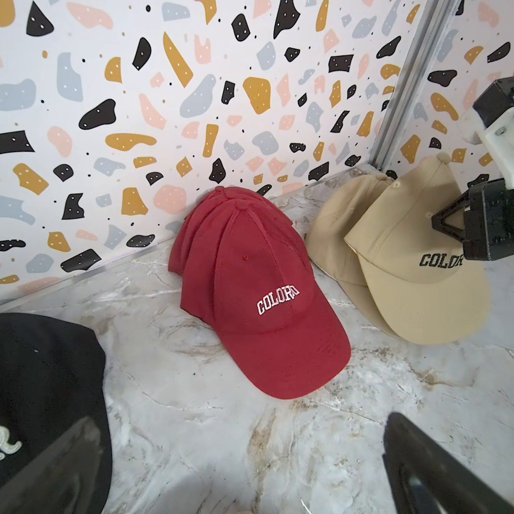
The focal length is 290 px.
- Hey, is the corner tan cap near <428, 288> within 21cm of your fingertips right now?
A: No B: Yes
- A: No
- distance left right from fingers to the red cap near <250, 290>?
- right 1.5cm
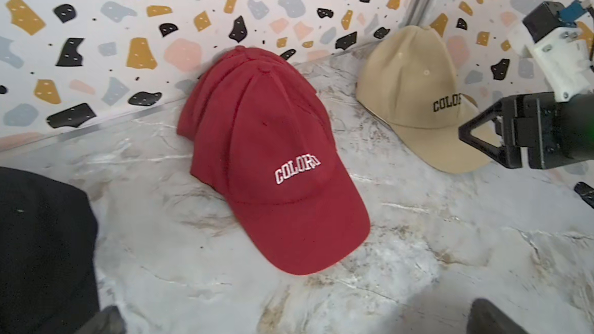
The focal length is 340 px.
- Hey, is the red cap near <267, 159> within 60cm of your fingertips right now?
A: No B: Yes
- B: Yes
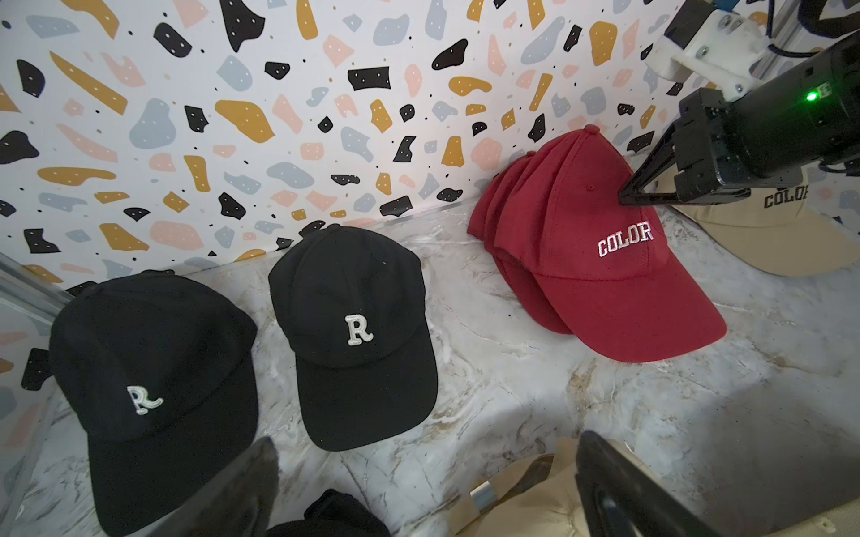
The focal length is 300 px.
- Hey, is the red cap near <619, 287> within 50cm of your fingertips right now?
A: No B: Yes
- B: Yes
